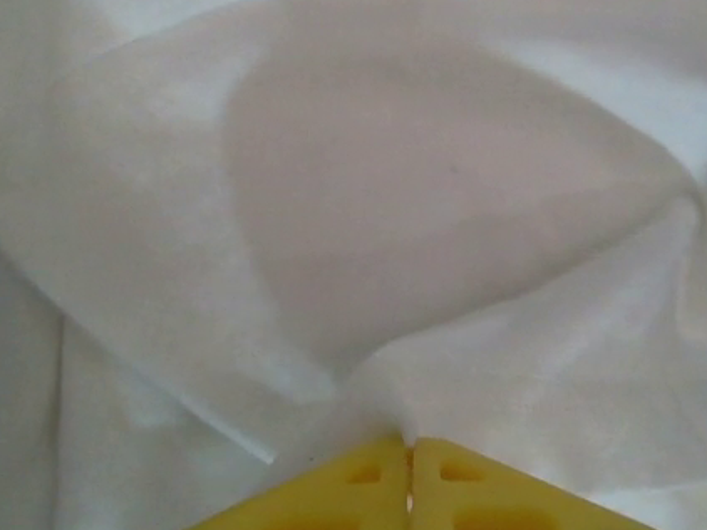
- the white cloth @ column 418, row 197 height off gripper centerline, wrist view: 1.6 centimeters up
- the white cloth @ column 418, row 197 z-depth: 14.2 centimeters
